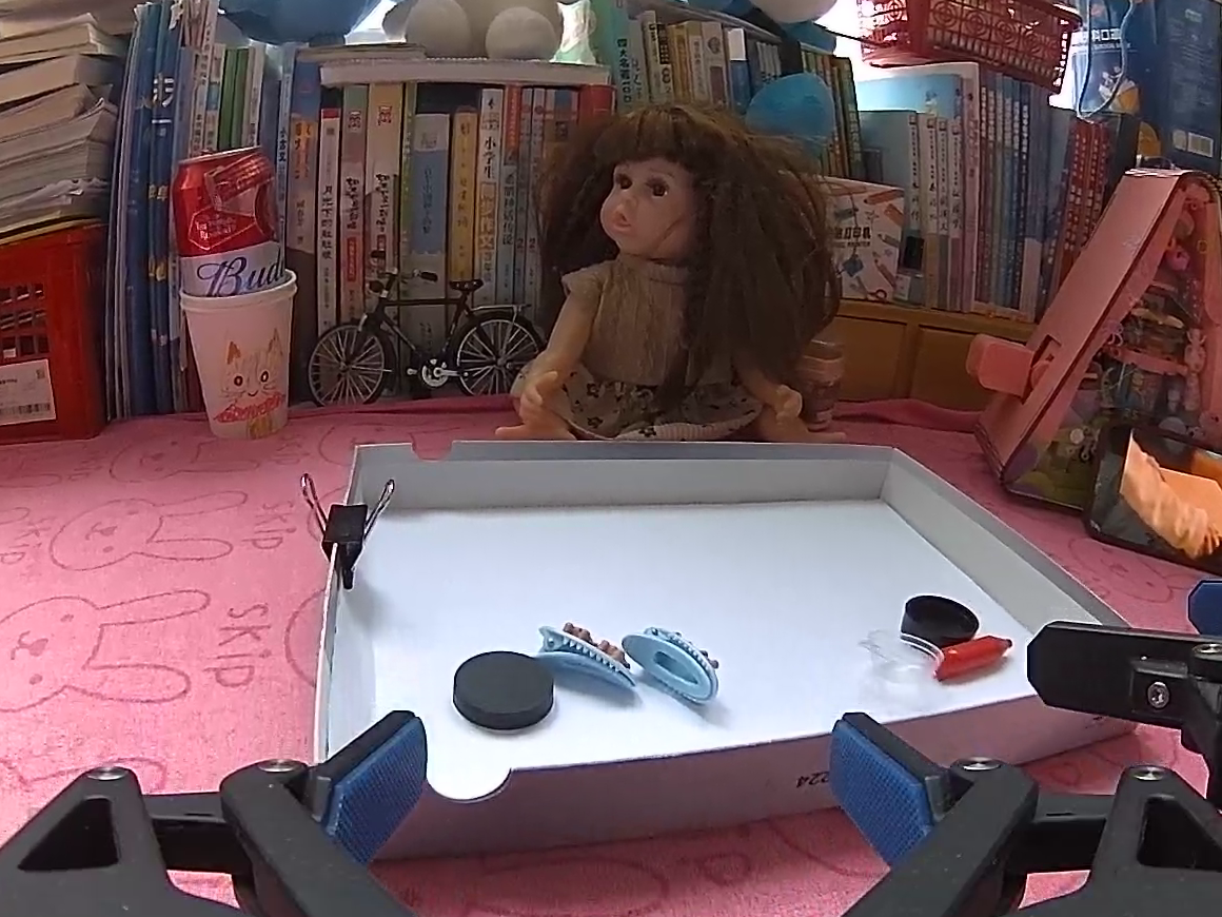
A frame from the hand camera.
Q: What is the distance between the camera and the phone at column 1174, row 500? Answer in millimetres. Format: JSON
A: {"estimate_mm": 424}
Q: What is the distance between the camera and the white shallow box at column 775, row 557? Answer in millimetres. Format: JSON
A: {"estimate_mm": 376}
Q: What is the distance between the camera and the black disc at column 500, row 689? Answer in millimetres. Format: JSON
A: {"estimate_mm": 251}
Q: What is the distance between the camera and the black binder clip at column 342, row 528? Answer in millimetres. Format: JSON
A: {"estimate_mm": 284}
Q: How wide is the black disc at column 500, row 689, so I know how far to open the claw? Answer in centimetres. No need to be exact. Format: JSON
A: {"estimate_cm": 3}
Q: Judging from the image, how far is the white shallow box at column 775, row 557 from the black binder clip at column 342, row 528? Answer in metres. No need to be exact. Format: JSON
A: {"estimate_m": 0.20}
